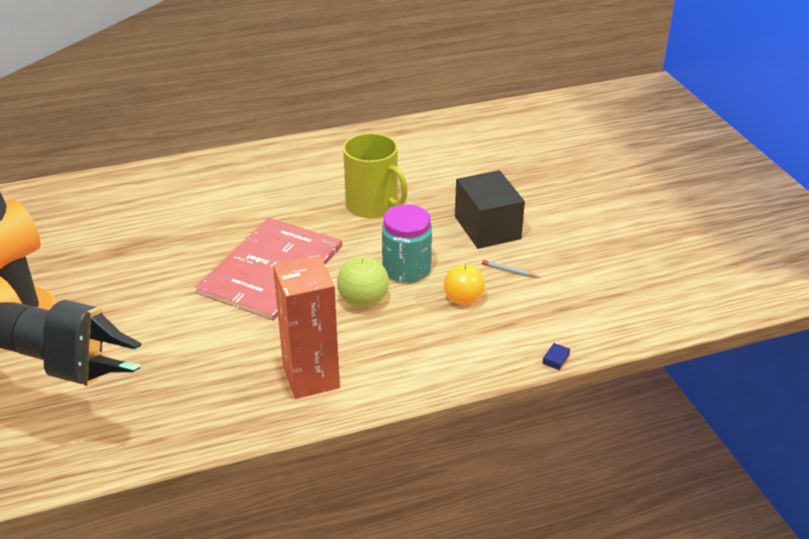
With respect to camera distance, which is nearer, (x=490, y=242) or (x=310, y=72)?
(x=490, y=242)

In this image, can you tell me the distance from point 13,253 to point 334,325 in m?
0.455

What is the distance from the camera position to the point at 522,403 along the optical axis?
2.291m

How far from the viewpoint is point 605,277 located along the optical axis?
1568mm

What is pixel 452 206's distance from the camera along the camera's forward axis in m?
1.720

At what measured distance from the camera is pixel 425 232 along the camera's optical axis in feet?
4.953

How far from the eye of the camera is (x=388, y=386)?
137.9cm

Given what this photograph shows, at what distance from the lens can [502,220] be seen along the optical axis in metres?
1.606

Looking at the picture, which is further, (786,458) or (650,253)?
(786,458)

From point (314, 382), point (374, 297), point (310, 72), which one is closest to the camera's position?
point (314, 382)

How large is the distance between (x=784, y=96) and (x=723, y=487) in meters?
0.832

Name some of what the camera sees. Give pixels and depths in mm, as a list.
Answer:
- jar [407,243]: 1502 mm
- box [308,325]: 1287 mm

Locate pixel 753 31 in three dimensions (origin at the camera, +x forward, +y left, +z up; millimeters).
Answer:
(1814, -631, 430)

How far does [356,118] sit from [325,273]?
2094 mm

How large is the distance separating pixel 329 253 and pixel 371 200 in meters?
0.133

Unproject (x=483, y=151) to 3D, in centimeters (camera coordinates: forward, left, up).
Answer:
(186.2, -14.6, 22.0)

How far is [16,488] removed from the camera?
48.78 inches

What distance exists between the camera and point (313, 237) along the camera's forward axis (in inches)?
64.13
